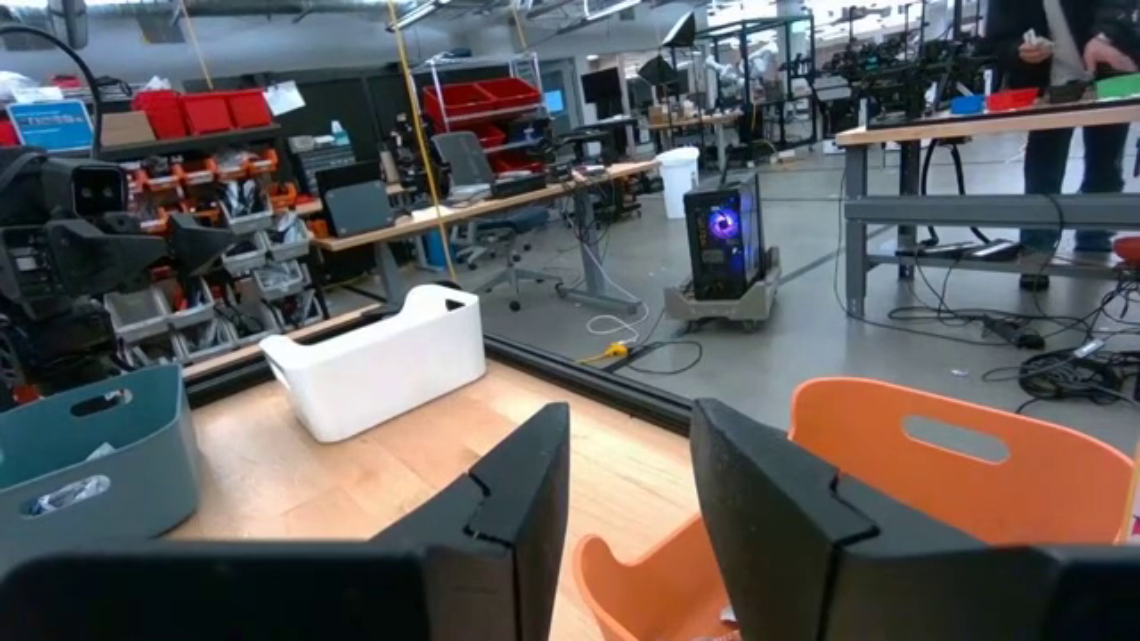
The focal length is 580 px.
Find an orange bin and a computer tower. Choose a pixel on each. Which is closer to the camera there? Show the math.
Orange bin: pixel (1042, 497), depth ≈ 25.2 cm
Computer tower: pixel (722, 207), depth ≈ 258.2 cm
Comparison: 25.2 < 258.2
Answer: orange bin
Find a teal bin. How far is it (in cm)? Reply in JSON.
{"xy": [120, 417], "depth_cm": 55.7}
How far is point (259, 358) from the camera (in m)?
0.754
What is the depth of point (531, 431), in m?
0.088
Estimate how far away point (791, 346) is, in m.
2.491
